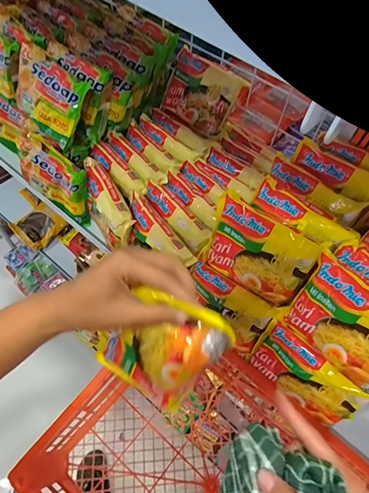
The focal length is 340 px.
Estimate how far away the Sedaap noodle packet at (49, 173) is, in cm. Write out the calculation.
Edge pixels: (20, 136), (88, 222)
Actual size ≈ 17.5 cm
Size in the image = √((88 - 20)² + (222 - 136)²) = 110 px
Distance from the camera = focal length × actual size / size in the image = 340 × 17.5 / 110 = 54.1 cm
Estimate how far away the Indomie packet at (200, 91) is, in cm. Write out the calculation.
Edge pixels: (176, 61), (245, 101)
Actual size ≈ 12.9 cm
Size in the image = √((245 - 176)² + (101 - 61)²) = 80 px
Distance from the camera = focal length × actual size / size in the image = 340 × 12.9 / 80 = 54.8 cm
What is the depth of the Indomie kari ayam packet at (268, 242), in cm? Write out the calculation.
Edge pixels: (216, 207), (313, 268)
Actual size ≈ 14.1 cm
Size in the image = √((313 - 216)² + (268 - 207)²) = 115 px
Distance from the camera = focal length × actual size / size in the image = 340 × 14.1 / 115 = 41.7 cm
